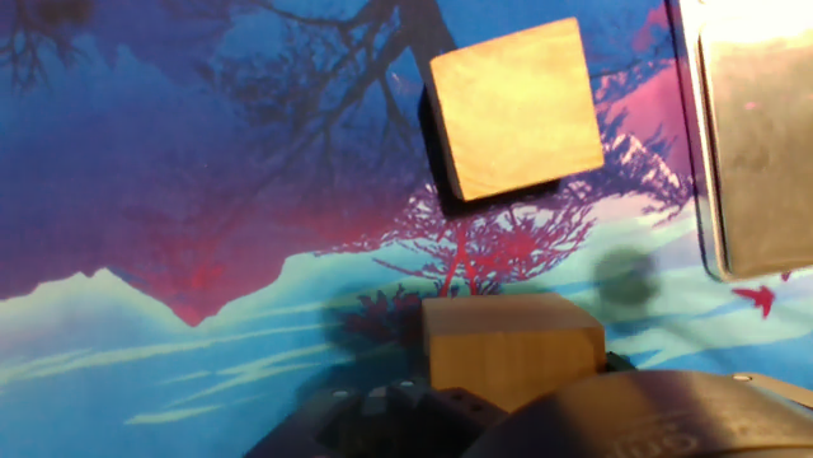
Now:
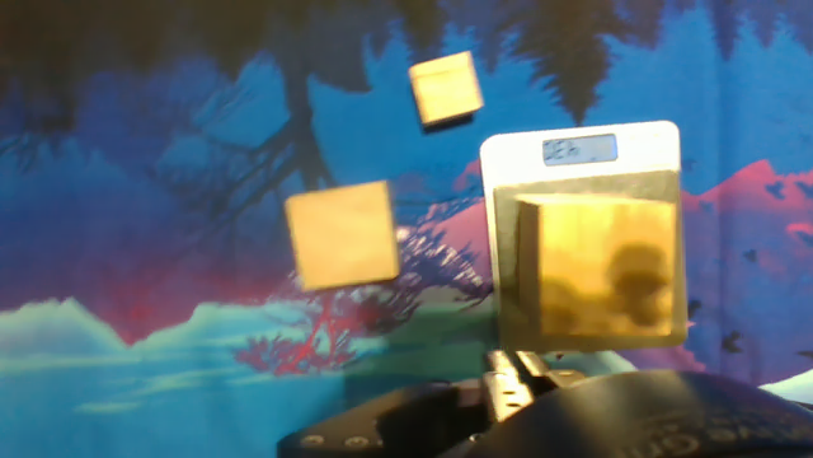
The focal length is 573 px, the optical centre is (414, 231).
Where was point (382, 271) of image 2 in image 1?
[583, 160]
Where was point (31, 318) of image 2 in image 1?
[48, 300]
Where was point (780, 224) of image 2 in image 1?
out of view
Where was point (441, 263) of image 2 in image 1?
[621, 162]
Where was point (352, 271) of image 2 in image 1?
[536, 162]
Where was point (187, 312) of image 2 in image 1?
[272, 270]
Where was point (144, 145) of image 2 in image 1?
[189, 35]
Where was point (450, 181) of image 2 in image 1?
[628, 38]
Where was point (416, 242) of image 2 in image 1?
hidden
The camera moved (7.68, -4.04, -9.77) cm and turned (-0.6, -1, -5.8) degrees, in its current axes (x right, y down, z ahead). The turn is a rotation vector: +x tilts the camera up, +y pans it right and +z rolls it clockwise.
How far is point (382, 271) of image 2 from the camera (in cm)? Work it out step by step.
In image 1: (583, 160)
Lens distortion: small
Without the rotation = (583, 160) rotated by (0.6, 1, 5.8) degrees = (601, 172)
Disparity in x = 601 - 382 = 219 px
Pixels from centre = 601 - 414 = 187 px
Depth = (focal length · move right - pixels from centre · move ahead) / disparity = (573 · 7.68 - 187 · (-9.77)) / 219 = (4400.64 - (-1826.99)) / 219 = 6227.63 / 219 = 28.4 cm
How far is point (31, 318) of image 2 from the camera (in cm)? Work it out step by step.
In image 1: (48, 300)
Lens distortion: small
Without the rotation = (48, 300) rotated by (0.6, 1, 5.8) degrees = (58, 257)
Disparity in y = 257 - 318 = -61 px
Pixels from centre = 257 - 231 = 26 px
Depth = (focal length · move down - pixels from centre · move ahead) / disparity = (573 · (-4.04) - 26 · (-9.77)) / (-61) = (-2314.92 - (-254.02)) / (-61) = -2060.9 / (-61) = 33.8 cm
